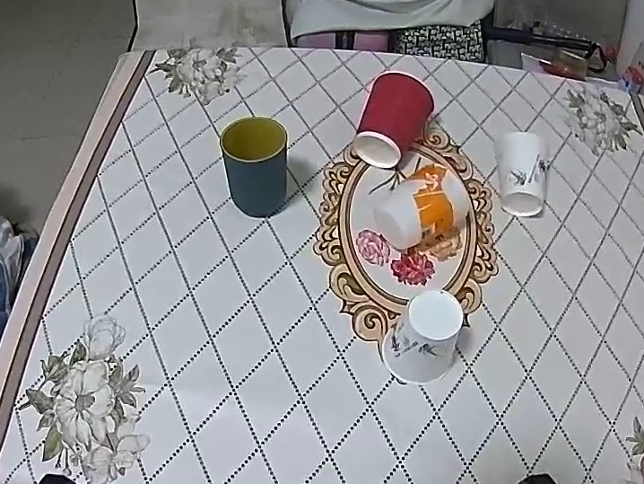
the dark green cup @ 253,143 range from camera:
59.2 cm
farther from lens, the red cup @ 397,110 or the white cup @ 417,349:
the red cup
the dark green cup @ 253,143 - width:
6.6 cm
